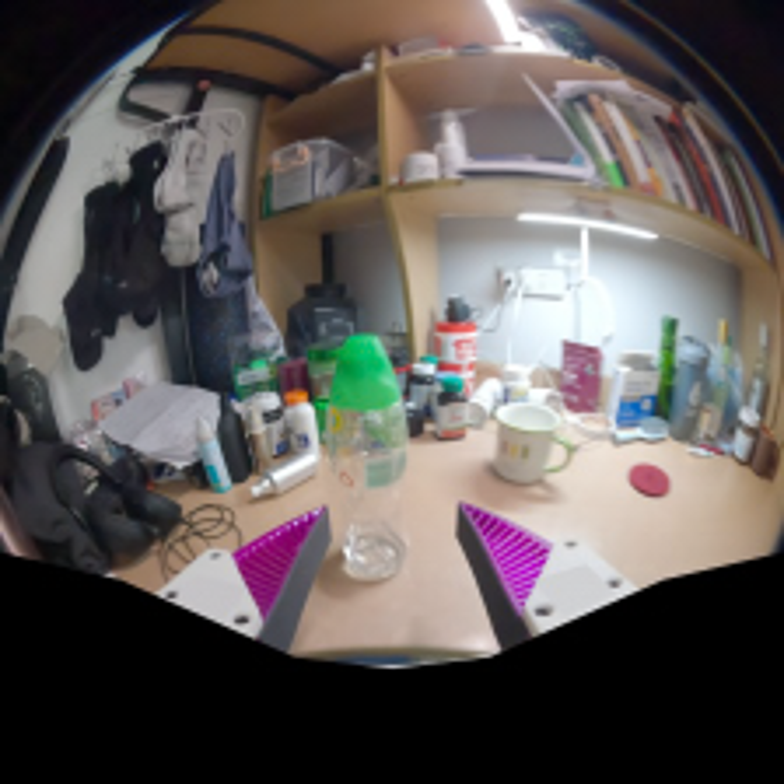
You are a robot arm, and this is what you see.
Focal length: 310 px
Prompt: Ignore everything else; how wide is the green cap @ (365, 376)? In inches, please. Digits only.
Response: 1.6

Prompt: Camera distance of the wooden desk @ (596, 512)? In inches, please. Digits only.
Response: 12.3

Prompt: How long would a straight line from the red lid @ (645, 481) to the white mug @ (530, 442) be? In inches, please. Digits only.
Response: 9.3

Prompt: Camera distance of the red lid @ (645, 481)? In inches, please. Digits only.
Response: 13.4

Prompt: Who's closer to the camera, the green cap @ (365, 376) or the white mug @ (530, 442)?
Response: green cap

